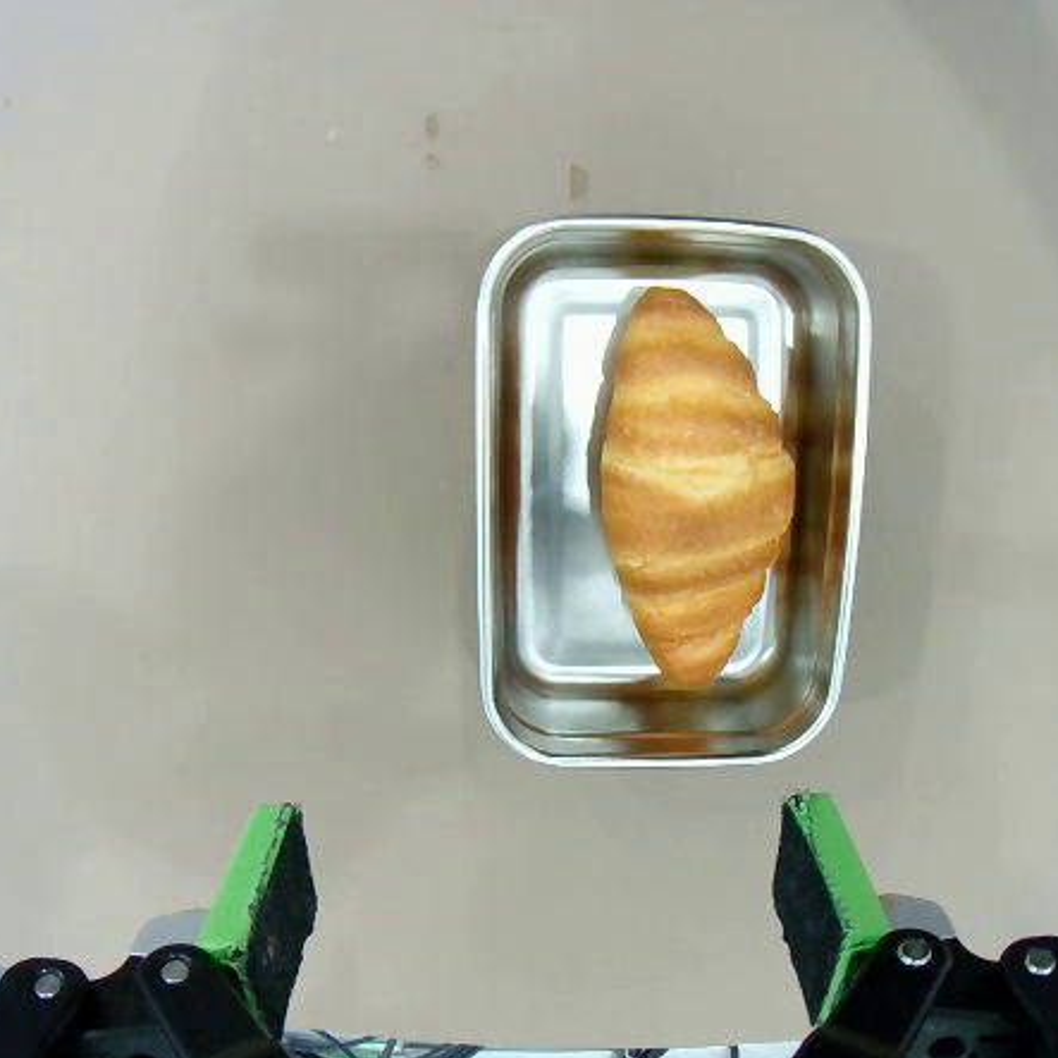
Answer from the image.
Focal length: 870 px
**In this gripper camera view, is the ridged crescent croissant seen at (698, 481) narrow enough to fit between fingers that open to 10 cm?**
yes

**which direction does the ridged crescent croissant have to move sideways to be centered in the pic?**
left

